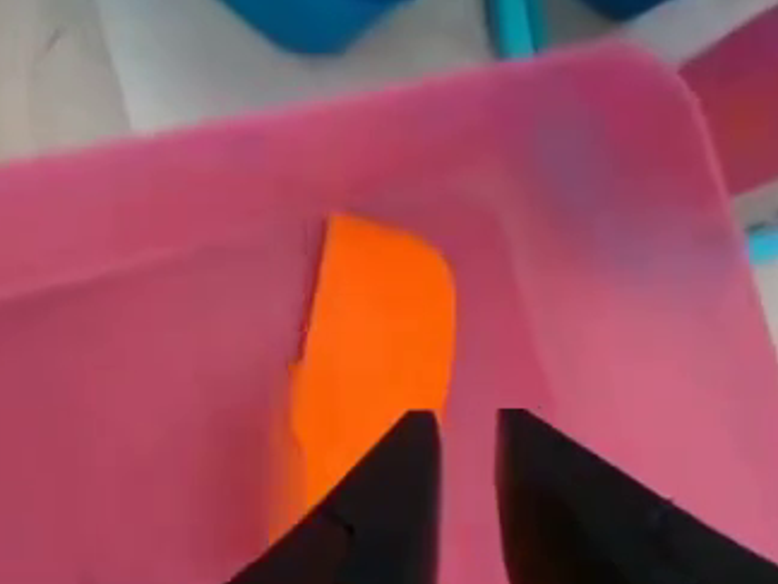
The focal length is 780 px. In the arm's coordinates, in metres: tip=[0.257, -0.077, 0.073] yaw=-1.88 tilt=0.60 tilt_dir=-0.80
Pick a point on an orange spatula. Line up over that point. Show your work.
Orange spatula: at (385, 332)
Spot straight below the gripper: (332, 436)
Error right in the image ≈ 0.013 m
Error up in the image ≈ 0.025 m
Image right, in the arm's axes = (cos(yaw), sin(yaw)) = (cos(-1.88), sin(-1.88)) = (-0.304, -0.953)
Image up, in the arm's axes = (-sin(yaw), cos(yaw)) = (0.953, -0.304)
Move = error right × image right + error up × image up = 0.013 × (-0.304, -0.953) + 0.025 × (0.953, -0.304) = (0.020, -0.020) m
Goal = tip + move = (0.257, -0.077) + (0.020, -0.020) = (0.277, -0.097) m
Distance to move = √(0.020² + (-0.020)²) = 0.028 m
Lined up before the move (within 0.02 m)? 0.028 ≥ 0.02, so no
